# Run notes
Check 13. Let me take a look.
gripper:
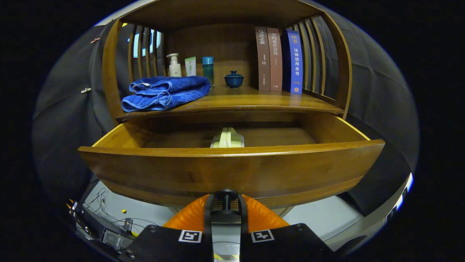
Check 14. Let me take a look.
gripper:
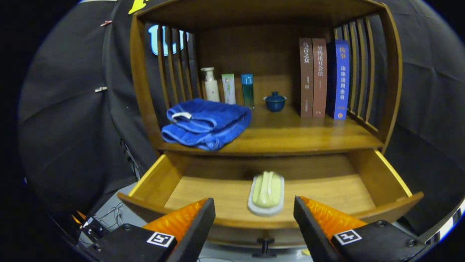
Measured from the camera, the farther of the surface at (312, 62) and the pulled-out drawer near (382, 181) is the surface at (312, 62).
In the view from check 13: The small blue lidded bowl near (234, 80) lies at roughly 412 mm from the camera.
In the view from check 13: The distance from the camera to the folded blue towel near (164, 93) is 238 mm.
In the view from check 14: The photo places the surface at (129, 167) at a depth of 1306 mm.
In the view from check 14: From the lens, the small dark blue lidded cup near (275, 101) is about 476 mm away.
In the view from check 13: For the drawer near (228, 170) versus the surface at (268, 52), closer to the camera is the drawer near (228, 170).
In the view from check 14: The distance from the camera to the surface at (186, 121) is 381 mm.
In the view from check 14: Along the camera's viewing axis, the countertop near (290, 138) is 337 mm out.
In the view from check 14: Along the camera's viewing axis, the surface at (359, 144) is 265 mm out.
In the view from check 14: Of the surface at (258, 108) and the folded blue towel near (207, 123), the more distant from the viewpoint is the surface at (258, 108).
